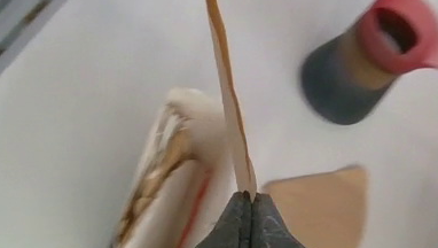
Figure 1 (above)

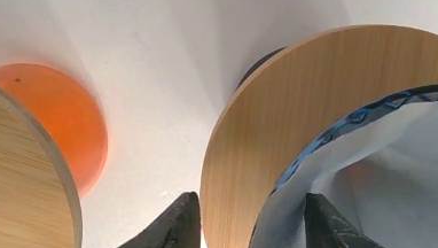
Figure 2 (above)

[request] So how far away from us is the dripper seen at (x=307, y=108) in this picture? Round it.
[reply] Depth: 0.17 m.
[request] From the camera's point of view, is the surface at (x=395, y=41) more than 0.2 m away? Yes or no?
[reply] No.
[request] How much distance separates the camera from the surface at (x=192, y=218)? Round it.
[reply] Looks like 0.13 m.
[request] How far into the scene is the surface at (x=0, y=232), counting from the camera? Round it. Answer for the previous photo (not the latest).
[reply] Maybe 0.39 m.
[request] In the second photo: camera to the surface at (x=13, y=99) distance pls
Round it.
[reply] Looks like 0.17 m.
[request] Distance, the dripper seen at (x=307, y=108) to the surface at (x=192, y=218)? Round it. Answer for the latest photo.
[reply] Best guess: 0.06 m.
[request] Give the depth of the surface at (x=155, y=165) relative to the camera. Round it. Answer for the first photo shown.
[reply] It's 0.32 m away.
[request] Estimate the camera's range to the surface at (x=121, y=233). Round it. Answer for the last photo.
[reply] Maybe 0.32 m.
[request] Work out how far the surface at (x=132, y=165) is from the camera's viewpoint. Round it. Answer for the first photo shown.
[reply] About 0.44 m.
